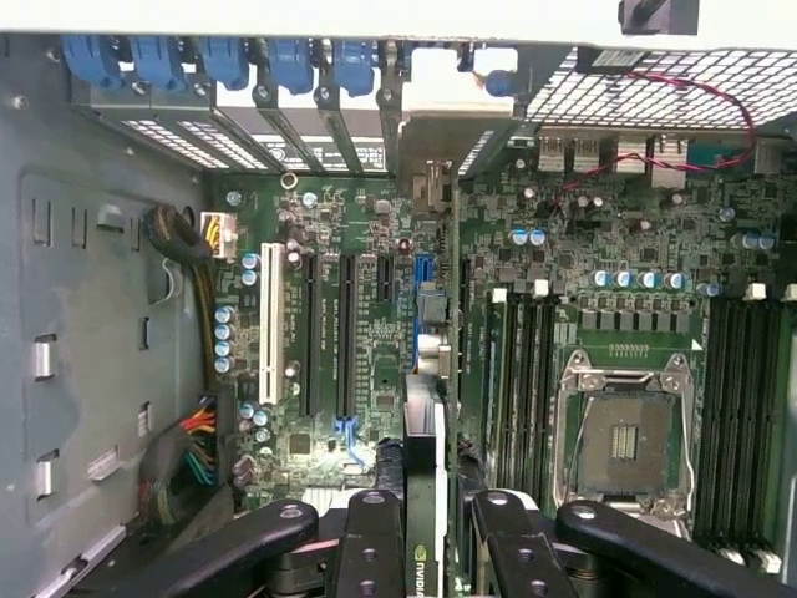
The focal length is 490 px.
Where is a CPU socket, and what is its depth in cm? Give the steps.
Location: (623, 439)
Endpoints: (557, 429), (689, 435)
Size in pixels = √((689 - 557)² + (435 - 429)²) = 132 px
Real size ≈ 7.2 cm
Depth = focal length × real size / size in pixels = 490 × 7.2 / 132 = 26.7 cm
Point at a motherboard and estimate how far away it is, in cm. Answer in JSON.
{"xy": [361, 224], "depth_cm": 26.8}
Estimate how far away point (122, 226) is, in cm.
19.5
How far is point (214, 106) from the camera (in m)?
0.16
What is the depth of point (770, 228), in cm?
26.7
